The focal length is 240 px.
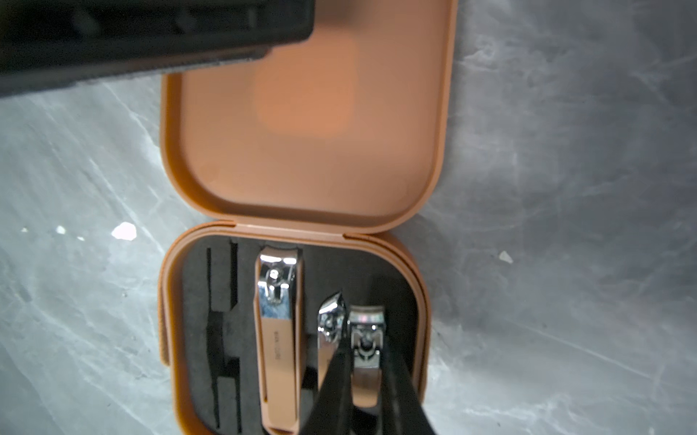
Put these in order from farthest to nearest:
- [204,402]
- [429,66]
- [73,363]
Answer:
[73,363]
[204,402]
[429,66]

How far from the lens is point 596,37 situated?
87 mm

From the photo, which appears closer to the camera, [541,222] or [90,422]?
[541,222]

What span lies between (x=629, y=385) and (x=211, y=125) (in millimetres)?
209

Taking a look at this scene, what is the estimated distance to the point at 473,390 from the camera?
11.4 cm

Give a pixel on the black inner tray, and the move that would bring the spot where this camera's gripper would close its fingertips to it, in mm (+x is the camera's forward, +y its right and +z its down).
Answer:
(196, 301), offset (12, -70, -15)

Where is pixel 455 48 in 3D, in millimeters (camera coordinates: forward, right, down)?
(92, 38, -58)

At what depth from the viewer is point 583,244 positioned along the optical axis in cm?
9.9

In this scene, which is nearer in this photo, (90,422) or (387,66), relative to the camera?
(387,66)

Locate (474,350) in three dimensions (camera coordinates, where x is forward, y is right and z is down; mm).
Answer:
(111, 54, 58)

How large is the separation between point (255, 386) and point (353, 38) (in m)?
0.142

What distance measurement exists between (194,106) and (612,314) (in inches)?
7.63

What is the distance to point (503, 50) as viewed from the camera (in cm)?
9.0

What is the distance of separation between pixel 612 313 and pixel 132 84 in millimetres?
224

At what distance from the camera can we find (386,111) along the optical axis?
0.097m

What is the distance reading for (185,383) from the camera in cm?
11.3

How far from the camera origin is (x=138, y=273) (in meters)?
0.121

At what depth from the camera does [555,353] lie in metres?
0.107
